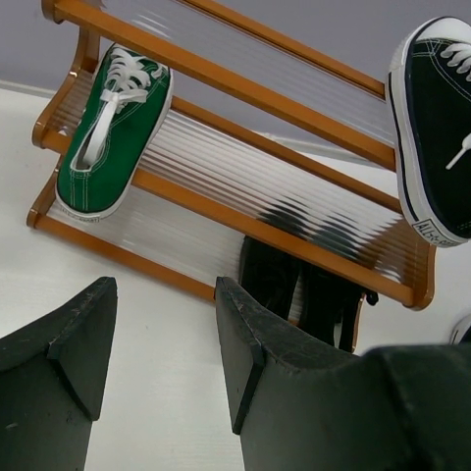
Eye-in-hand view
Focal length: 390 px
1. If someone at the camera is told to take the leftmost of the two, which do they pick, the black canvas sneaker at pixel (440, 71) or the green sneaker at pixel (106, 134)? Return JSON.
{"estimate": "the green sneaker"}
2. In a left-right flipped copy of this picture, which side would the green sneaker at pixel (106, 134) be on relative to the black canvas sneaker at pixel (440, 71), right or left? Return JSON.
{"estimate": "right"}
